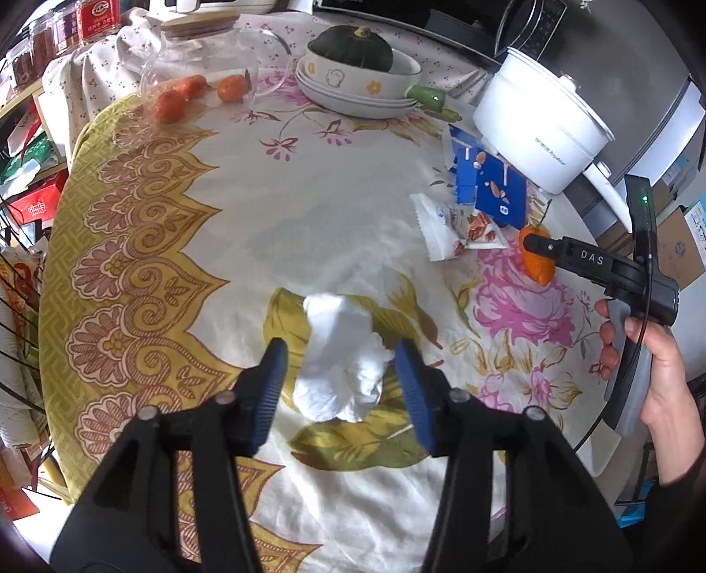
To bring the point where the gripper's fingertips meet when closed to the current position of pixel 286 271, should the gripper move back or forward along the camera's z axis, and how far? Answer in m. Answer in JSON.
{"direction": "forward", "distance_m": 0.048}

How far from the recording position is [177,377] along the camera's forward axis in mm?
129

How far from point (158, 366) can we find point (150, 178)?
165 millimetres

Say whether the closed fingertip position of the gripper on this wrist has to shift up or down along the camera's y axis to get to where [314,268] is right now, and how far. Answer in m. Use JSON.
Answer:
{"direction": "up", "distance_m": 0.041}

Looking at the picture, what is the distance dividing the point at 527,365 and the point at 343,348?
0.177 metres

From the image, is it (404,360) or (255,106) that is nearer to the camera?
(404,360)

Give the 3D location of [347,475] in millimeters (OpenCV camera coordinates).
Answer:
(3, 114, 126)

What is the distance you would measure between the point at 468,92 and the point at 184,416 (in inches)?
25.91

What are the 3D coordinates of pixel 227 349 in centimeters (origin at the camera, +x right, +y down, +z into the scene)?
(-6.6, 4.2, 14.5)

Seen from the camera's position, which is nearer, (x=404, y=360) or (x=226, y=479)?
(x=226, y=479)

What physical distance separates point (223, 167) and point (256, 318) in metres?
0.143

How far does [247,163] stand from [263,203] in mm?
52

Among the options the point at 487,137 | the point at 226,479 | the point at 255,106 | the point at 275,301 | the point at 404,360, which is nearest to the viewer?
the point at 226,479

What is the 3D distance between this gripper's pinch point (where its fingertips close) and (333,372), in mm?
14

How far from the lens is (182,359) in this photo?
13.5 centimetres

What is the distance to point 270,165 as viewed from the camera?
22.2 centimetres

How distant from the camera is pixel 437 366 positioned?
17.2cm

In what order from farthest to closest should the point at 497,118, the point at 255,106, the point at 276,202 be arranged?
the point at 497,118, the point at 255,106, the point at 276,202

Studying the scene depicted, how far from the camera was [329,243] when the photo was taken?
0.198 m

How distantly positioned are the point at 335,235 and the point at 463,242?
0.107 m

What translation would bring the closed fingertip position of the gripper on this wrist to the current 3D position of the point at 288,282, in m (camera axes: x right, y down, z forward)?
(-0.034, -0.032, 0.045)

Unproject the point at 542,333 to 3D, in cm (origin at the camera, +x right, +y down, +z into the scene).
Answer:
(19.4, 5.4, 20.4)

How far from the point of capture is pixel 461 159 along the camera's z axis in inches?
9.47

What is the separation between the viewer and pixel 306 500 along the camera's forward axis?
11.4 centimetres

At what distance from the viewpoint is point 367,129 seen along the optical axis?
0.288 m

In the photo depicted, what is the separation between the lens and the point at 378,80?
0.235 m
